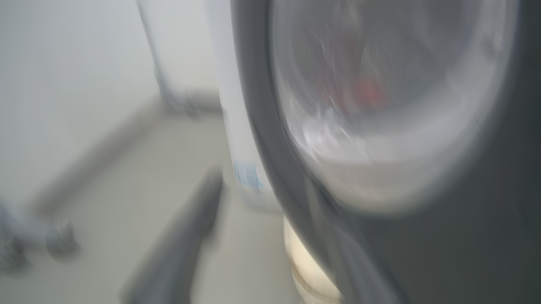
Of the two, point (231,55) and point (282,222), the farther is point (282,222).
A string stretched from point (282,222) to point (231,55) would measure 0.42 m.
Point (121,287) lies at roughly 0.39 m from the camera.
